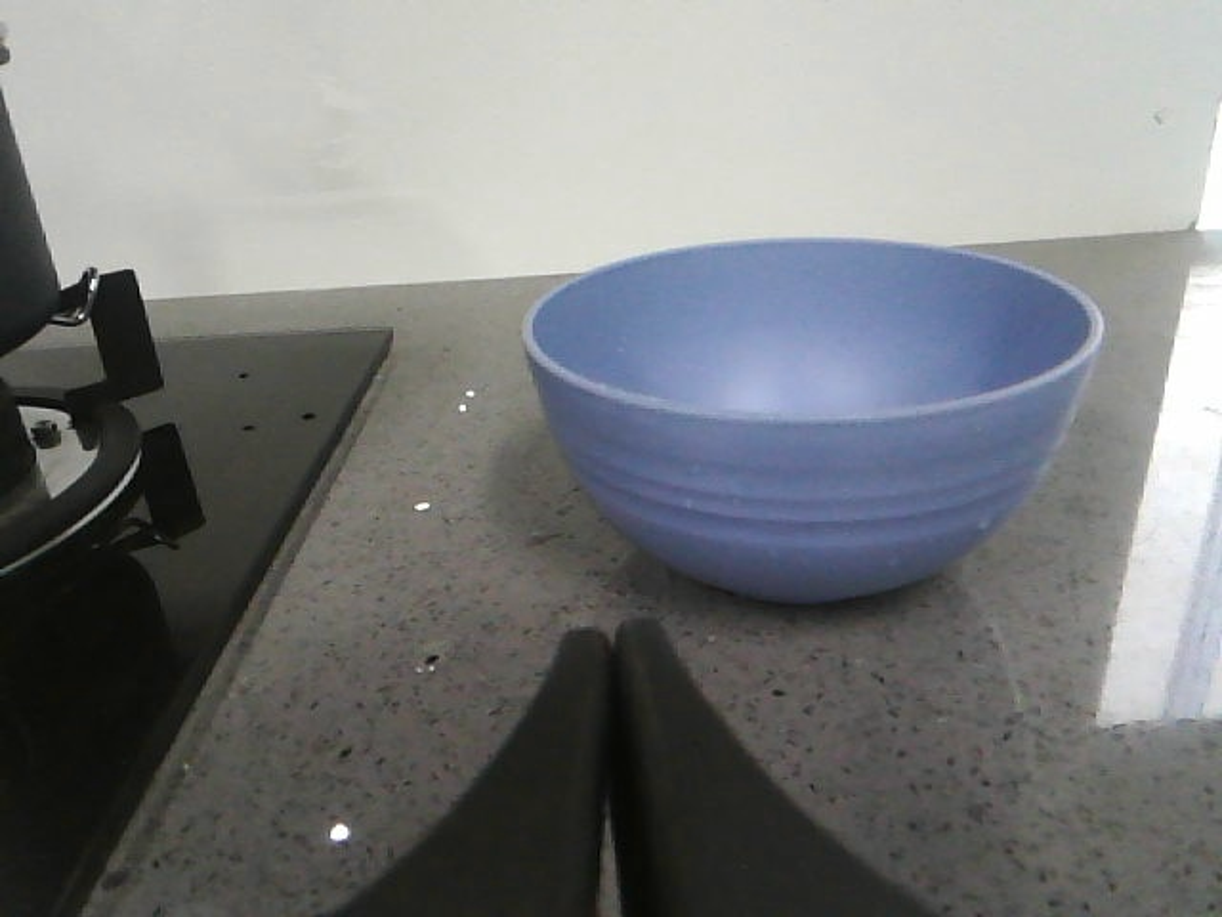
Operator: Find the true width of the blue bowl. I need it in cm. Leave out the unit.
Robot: 12
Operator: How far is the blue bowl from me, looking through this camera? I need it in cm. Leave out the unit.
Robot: 19
